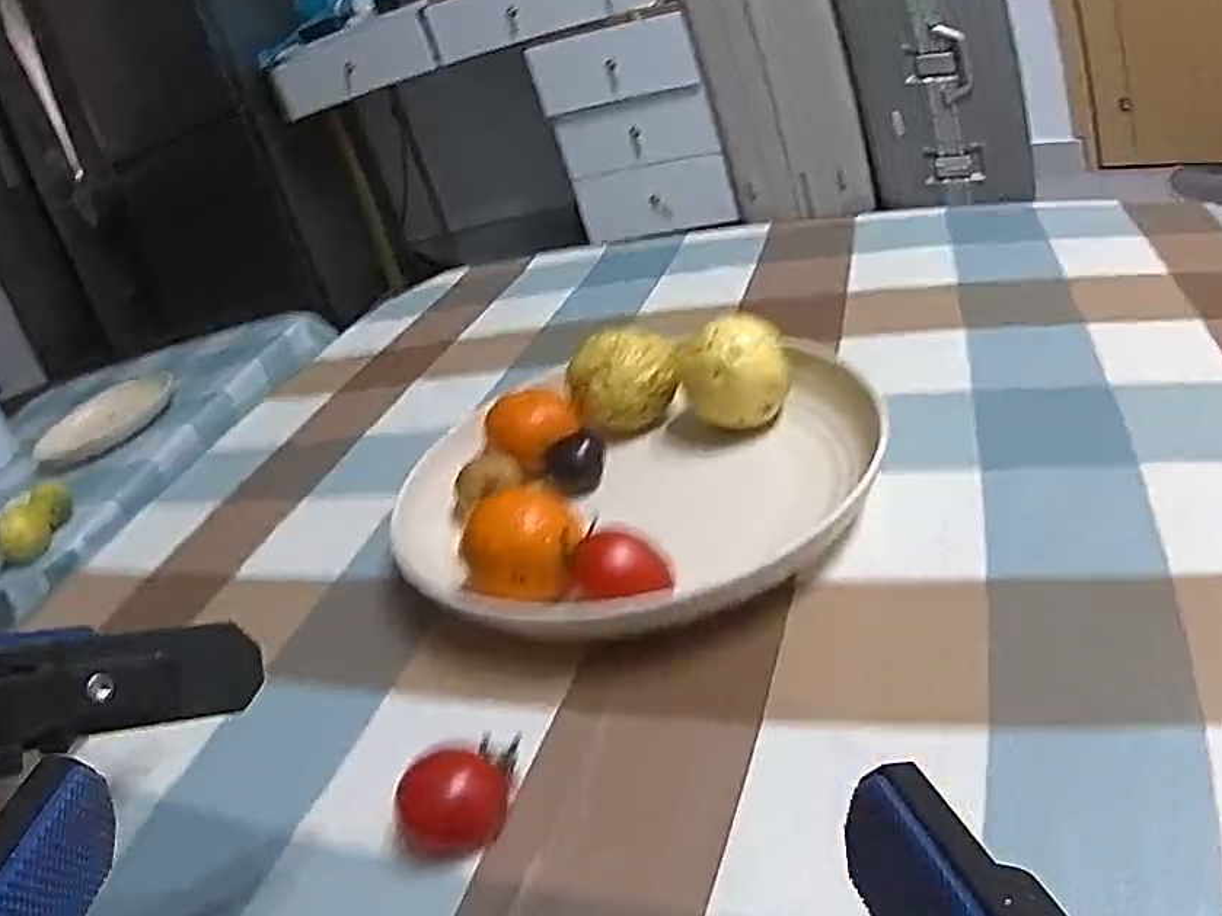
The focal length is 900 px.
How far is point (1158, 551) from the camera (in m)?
0.234
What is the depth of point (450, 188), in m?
2.410
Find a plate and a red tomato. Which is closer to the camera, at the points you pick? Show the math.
Plate: at (127, 408), depth ≈ 102.8 cm
Red tomato: at (612, 565), depth ≈ 28.6 cm
Depths: 28.6 < 102.8
Answer: red tomato
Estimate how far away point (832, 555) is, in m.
0.296
